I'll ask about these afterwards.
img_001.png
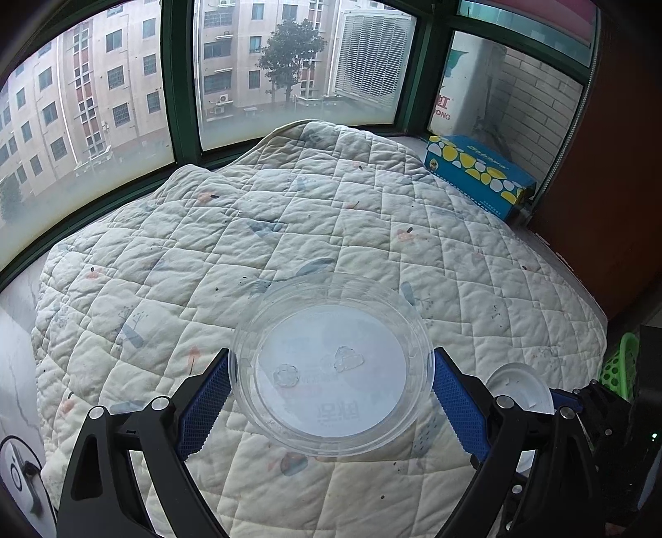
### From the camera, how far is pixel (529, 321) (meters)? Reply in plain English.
Around 0.263 m.

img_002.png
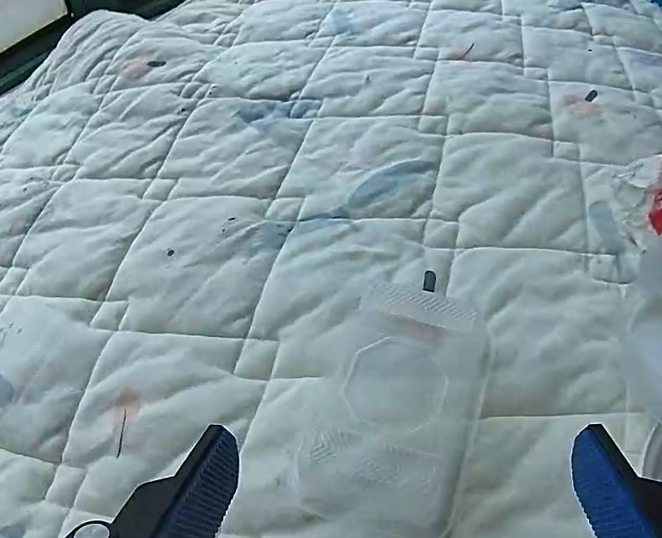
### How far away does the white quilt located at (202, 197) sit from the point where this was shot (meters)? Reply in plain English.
About 0.257 m.

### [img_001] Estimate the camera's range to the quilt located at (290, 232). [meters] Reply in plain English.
0.320 m, roughly.

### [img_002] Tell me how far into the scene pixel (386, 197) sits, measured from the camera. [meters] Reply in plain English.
The camera is 0.245 m from pixel (386, 197).

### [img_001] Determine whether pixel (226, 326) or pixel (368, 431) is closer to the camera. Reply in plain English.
Pixel (368, 431), by the look of it.

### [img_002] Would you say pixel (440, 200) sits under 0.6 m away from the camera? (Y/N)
Y.

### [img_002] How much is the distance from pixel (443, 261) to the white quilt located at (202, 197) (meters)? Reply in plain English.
I'd say 0.125 m.

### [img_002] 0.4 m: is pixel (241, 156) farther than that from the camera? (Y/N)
N.

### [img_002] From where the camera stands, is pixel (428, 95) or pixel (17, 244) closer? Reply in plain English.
Pixel (17, 244) is the nearer one.

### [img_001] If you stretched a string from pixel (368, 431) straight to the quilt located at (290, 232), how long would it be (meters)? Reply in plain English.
About 0.264 m.

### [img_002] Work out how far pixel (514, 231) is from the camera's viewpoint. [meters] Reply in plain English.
Somewhere near 0.226 m.

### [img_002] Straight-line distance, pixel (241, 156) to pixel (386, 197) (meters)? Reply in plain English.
I get 0.085 m.

